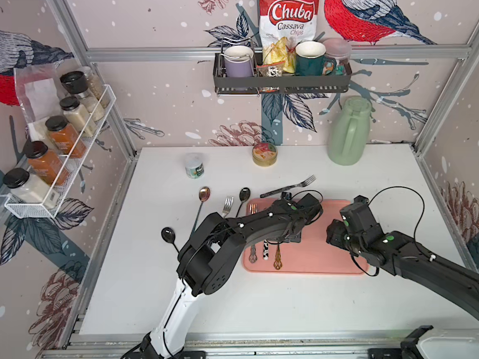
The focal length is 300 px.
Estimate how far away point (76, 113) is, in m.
0.77
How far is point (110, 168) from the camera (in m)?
1.17
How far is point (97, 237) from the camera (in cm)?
103.7
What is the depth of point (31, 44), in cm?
75.5
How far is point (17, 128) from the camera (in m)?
0.70
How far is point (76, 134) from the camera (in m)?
0.76
